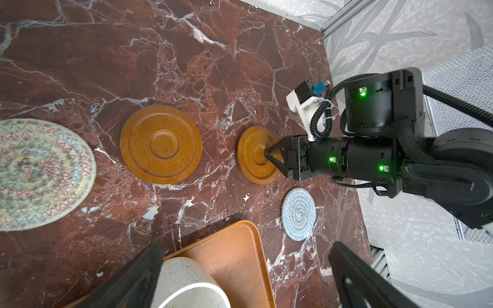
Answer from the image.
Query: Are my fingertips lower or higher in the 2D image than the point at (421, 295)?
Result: Higher
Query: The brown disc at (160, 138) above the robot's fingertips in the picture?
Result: Yes
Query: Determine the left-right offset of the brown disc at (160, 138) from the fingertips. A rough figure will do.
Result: Left: 12 cm
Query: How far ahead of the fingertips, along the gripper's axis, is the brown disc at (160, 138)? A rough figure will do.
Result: Approximately 17 cm
